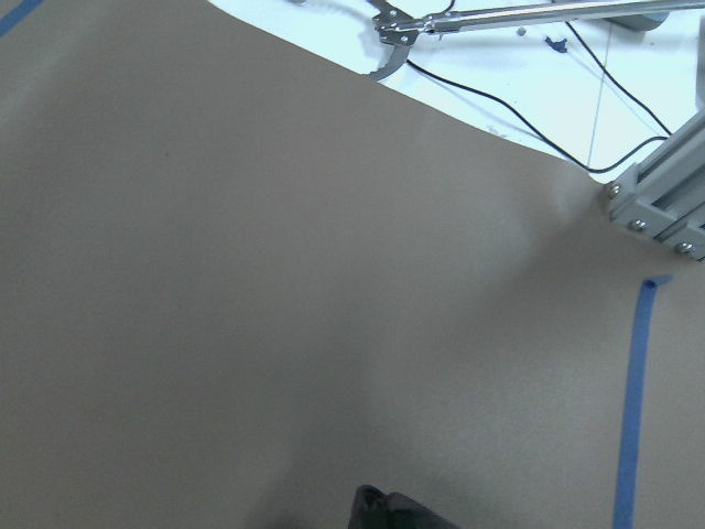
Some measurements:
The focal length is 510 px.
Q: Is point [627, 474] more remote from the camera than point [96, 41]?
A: No.
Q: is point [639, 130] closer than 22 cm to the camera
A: No.
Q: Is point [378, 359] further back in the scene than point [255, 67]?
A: No.
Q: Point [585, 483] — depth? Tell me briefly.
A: The depth of point [585, 483] is 24.1 cm.
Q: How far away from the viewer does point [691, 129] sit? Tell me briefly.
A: Point [691, 129] is at a depth of 27.1 cm.
